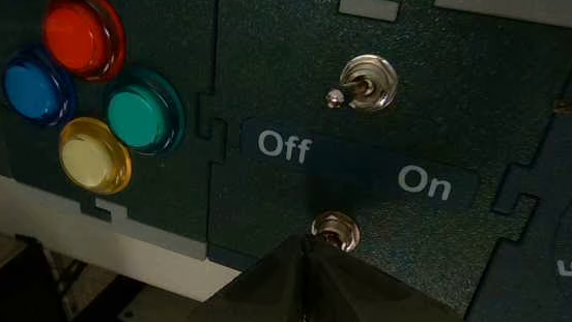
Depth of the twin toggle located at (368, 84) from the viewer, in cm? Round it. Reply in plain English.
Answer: I'd say 13 cm.
